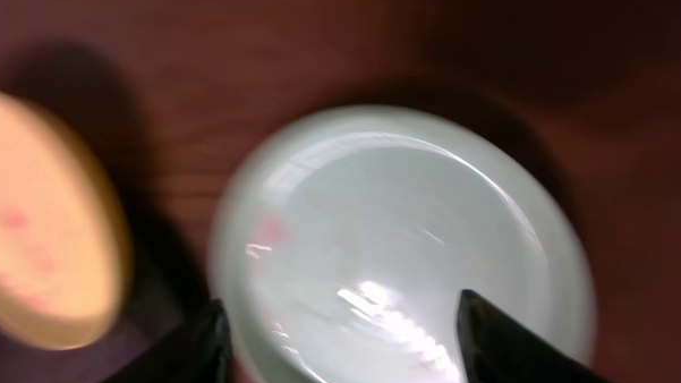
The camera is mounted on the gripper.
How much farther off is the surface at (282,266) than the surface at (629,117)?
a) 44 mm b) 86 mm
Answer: a
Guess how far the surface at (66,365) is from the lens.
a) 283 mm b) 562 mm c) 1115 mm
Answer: a
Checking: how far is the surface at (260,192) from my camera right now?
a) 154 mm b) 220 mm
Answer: b
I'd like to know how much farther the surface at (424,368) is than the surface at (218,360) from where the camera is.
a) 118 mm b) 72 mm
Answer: a
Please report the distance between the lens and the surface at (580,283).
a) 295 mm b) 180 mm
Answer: b
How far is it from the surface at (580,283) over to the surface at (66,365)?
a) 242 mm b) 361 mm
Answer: b
